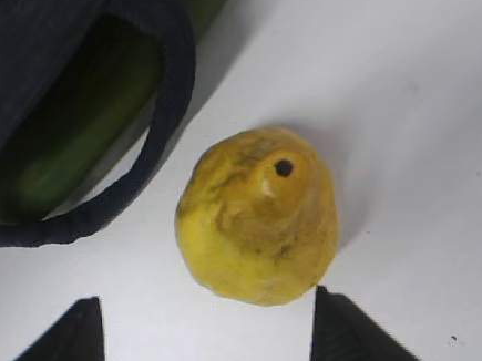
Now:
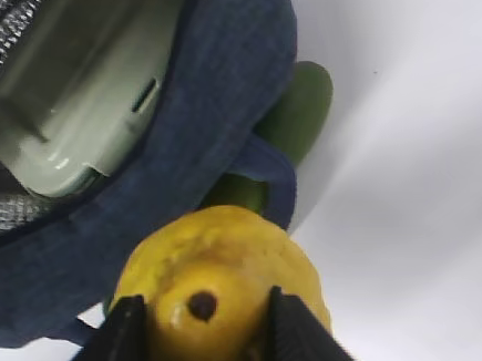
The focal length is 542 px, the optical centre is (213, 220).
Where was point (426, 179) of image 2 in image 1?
[341, 50]
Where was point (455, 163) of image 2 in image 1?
[373, 32]
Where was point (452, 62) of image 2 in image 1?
out of view
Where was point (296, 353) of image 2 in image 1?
on the gripper
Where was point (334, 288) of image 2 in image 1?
hidden
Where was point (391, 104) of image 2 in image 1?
out of view
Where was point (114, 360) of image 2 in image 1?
on the gripper
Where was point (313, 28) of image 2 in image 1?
out of view
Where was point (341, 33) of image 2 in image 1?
out of view
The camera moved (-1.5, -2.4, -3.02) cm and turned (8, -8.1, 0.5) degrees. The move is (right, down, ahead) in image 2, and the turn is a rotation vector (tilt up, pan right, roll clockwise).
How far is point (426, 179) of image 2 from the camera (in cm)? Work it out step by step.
Same point in image 1: (341, 50)
Lens distortion: small
Without the rotation = (341, 50) rotated by (-8, 8.1, -0.5) degrees = (418, 123)
Parallax in y = 123 − 179 = -56 px
Pixels from centre = 123 − 220 = -97 px
Depth = (focal length × move down − pixels from centre × move ahead) / parallax = (542 × (-2.4) − (-97) × (-3.02)) / (-56) = (-1300.8 − 292.94) / (-56) = -1593.74 / (-56) = 28.5 cm
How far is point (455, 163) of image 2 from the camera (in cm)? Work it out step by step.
Same point in image 1: (373, 32)
Lens distortion: small
Without the rotation = (373, 32) rotated by (-8, 8.1, -0.5) degrees = (451, 104)
Parallax in y = 104 − 163 = -59 px
Pixels from centre = 104 − 220 = -116 px
Depth = (focal length × move down − pixels from centre × move ahead) / parallax = (542 × (-2.4) − (-116) × (-3.02)) / (-59) = (-1300.8 − 350.32) / (-59) = -1651.12 / (-59) = 28.0 cm
